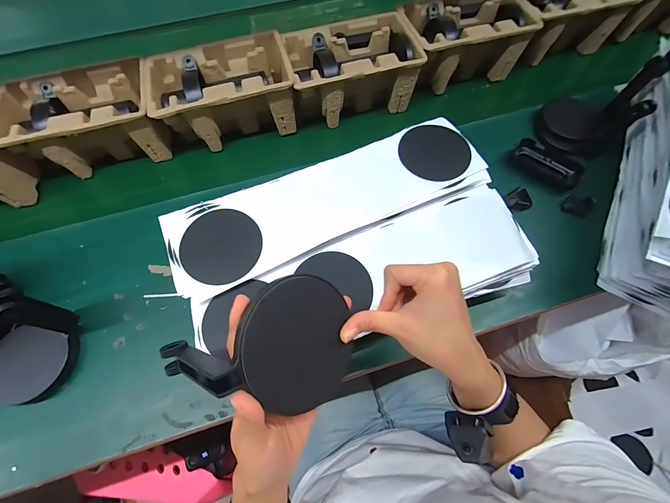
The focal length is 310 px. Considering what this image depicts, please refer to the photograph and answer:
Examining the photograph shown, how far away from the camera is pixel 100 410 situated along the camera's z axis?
385 mm

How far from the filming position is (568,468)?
0.961 ft

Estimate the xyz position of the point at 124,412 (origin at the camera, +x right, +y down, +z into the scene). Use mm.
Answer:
(-263, 200, 385)

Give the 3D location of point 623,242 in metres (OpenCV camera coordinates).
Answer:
(0.400, -0.013, 0.428)

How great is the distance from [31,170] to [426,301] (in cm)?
67.8

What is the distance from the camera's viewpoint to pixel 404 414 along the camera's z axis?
515 mm

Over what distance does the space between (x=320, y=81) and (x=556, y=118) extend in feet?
1.523

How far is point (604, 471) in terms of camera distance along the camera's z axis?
0.935 feet

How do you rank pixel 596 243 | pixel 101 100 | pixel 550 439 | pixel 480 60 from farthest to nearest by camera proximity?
pixel 480 60, pixel 101 100, pixel 596 243, pixel 550 439

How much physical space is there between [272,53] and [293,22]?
0.579 m

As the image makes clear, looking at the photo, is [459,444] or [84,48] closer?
[459,444]

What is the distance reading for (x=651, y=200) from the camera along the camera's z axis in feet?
1.333

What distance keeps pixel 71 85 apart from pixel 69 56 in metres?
0.795

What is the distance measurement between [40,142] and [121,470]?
58.6 cm

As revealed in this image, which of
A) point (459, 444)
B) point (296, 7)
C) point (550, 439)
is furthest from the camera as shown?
point (296, 7)

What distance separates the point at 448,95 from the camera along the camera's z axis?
625 millimetres

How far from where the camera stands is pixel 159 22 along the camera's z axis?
100.3 centimetres

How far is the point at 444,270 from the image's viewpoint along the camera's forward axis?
9.77 inches

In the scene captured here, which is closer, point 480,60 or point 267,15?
point 480,60

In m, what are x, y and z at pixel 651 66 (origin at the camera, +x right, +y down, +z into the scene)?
(0.471, -0.275, 0.460)

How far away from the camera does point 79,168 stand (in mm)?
520

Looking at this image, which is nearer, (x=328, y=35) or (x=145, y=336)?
(x=145, y=336)

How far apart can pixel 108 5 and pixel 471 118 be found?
114.1 centimetres
